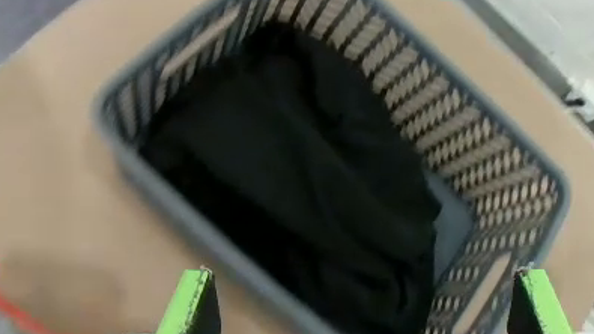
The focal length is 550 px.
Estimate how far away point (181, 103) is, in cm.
36.7
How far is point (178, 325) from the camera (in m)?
0.109
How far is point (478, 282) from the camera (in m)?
0.419
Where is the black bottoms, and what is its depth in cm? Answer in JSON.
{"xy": [301, 176], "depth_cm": 35.2}
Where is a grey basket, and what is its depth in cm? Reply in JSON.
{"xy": [495, 176], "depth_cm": 46.3}
